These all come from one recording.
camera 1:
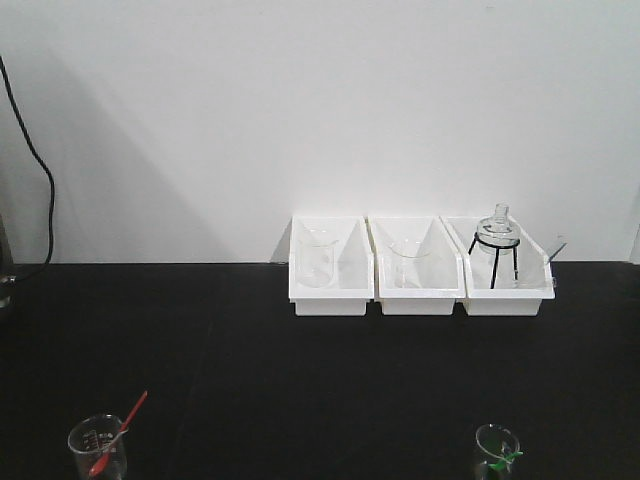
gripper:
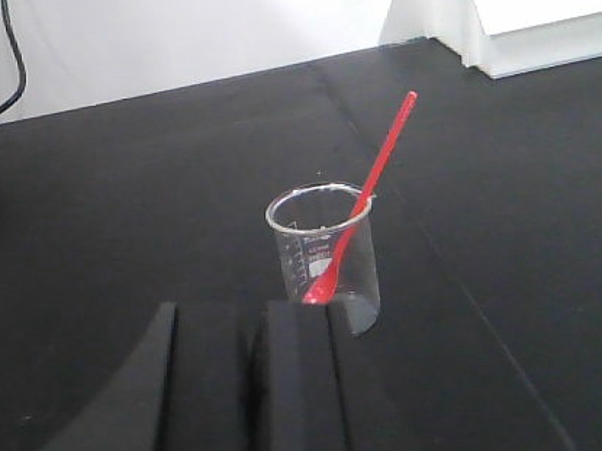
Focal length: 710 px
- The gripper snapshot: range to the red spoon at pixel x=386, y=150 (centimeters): 40
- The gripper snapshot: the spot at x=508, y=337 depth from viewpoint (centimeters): 39
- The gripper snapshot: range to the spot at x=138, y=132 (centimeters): 76
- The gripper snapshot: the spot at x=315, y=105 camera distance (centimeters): 75
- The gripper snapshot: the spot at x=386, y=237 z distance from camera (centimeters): 50
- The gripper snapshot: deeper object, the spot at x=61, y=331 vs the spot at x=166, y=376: spot at x=61, y=331
